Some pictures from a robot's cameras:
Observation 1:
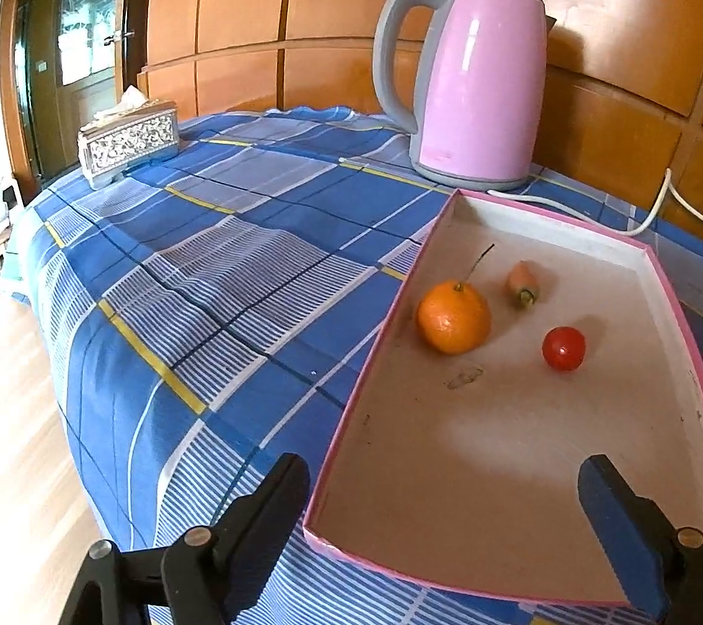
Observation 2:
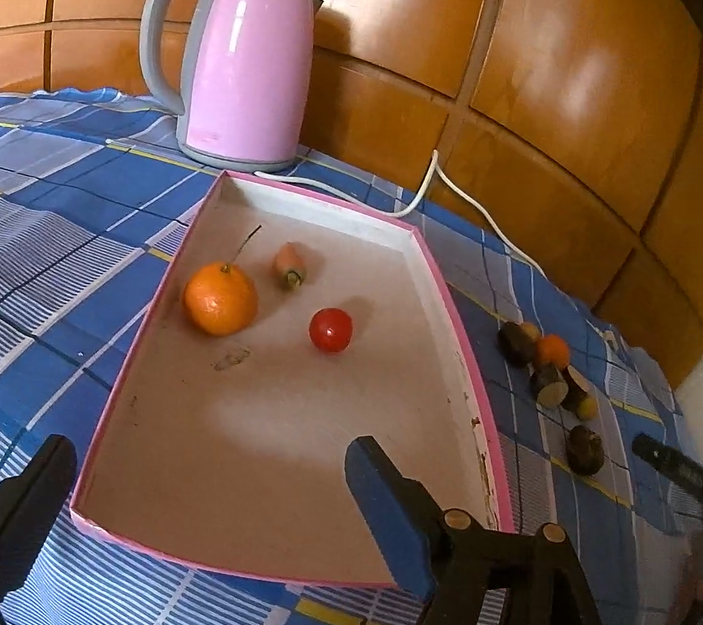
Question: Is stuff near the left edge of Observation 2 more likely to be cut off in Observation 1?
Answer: No

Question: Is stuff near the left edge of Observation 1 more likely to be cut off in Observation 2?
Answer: Yes

